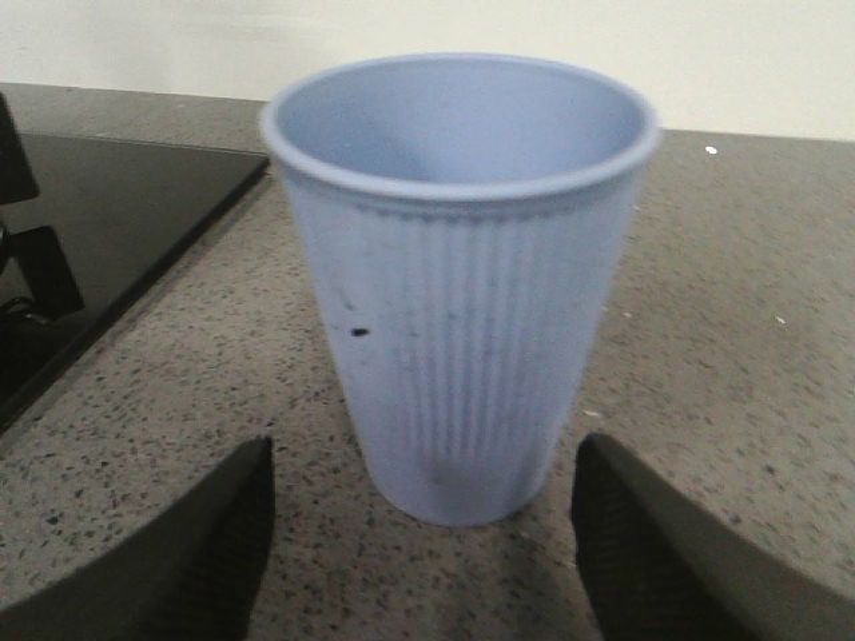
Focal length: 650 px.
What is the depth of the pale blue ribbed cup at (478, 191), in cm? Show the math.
Actual size ≈ 10.5 cm
Endpoints: (436, 54), (556, 438)
Size in the image = √((556 - 436)² + (438 - 54)²) = 402 px
Depth = focal length · actual size / size in the image = 650 · 10.5 / 402 = 17.0 cm
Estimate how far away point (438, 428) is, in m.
0.15
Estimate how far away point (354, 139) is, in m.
0.17
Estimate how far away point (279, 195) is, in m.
0.35
